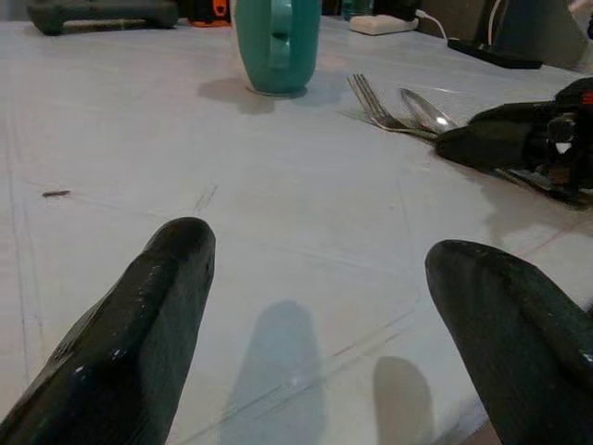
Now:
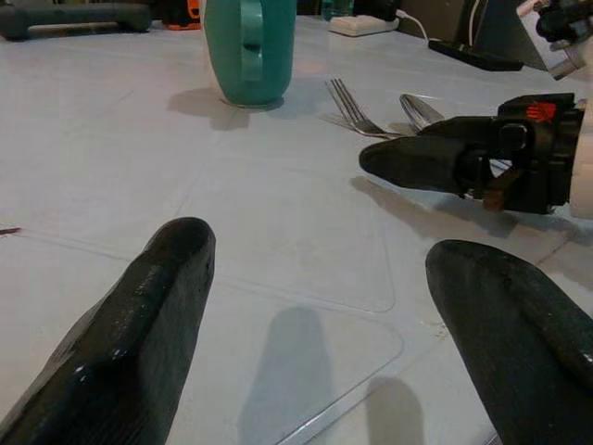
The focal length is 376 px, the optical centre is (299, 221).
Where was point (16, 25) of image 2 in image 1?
[52, 19]
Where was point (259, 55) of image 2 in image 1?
[287, 43]
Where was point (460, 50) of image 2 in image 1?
[479, 49]
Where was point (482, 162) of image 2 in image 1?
moved
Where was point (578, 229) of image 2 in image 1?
out of view
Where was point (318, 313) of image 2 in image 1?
[343, 270]
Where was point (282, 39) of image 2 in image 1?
[308, 29]
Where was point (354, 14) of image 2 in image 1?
[374, 14]
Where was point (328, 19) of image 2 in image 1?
[348, 19]
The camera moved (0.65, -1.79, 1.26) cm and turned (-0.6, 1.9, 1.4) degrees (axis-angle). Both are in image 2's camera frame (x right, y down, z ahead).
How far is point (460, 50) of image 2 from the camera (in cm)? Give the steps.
Match in image 1: (479, 49)
Lens distortion: small
With the camera's turn undone = (479, 49) rotated by (0.6, -1.9, -1.4) degrees = (461, 43)
Disparity in y = 43 - 50 = -7 px, too small to triangulate
Depth by eye ~ 59.0 cm
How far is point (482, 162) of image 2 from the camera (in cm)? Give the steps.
Match in image 1: it moved, so can't triangulate
Depth by eye ~ 19.0 cm
